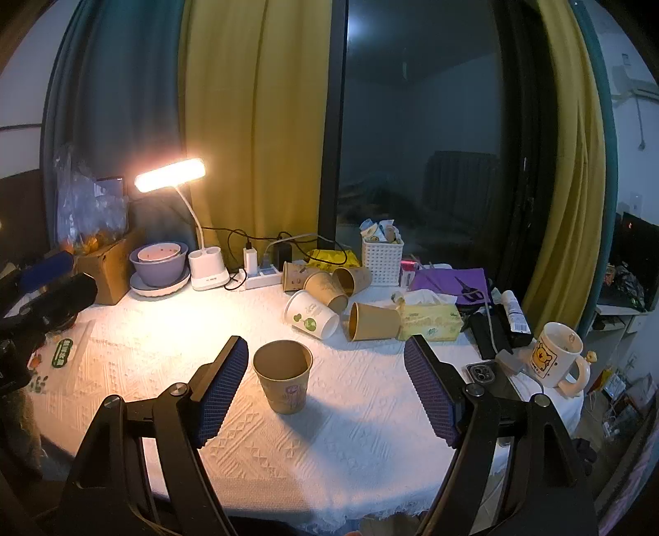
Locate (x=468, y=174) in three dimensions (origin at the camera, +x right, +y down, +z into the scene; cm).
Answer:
(60.1, -40.9, 90.1)

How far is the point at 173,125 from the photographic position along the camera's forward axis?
18.64 inches

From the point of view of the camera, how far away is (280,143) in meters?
0.576

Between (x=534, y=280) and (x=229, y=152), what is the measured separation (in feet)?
4.090

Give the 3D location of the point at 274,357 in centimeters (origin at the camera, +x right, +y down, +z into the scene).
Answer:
(-6.7, 11.2, 30.9)

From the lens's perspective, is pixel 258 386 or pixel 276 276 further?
pixel 276 276

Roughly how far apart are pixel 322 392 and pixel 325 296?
0.204 m

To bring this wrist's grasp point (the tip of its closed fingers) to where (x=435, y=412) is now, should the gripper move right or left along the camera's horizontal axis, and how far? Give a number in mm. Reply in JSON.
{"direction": "right", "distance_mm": 39}

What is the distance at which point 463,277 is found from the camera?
592 millimetres

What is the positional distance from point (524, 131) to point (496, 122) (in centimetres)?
14.1

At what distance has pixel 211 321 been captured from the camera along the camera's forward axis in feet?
1.539

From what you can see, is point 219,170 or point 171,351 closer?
point 171,351

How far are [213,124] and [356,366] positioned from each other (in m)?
0.618

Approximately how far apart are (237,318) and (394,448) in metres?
0.380

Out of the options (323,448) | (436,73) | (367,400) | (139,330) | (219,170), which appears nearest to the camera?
(323,448)

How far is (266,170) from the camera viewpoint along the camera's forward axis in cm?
58.7

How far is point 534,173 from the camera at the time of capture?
72.3 cm

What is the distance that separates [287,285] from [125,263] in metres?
0.437

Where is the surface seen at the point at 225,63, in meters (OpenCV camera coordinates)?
(-0.242, -0.492, 0.417)

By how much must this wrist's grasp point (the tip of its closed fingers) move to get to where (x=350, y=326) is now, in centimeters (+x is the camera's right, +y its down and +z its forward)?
(4.3, 6.7, 33.6)

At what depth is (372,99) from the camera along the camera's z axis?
2.329 feet

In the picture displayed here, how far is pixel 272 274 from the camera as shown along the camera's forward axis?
0.627m

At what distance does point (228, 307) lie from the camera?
0.522 m

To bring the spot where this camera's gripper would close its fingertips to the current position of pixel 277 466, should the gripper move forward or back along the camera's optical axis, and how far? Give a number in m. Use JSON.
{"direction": "forward", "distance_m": 0.093}

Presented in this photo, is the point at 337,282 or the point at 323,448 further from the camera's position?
the point at 337,282

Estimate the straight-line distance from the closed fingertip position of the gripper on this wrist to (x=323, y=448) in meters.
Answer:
0.215

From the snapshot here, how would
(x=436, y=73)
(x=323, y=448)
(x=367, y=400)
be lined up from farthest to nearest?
(x=436, y=73) → (x=367, y=400) → (x=323, y=448)
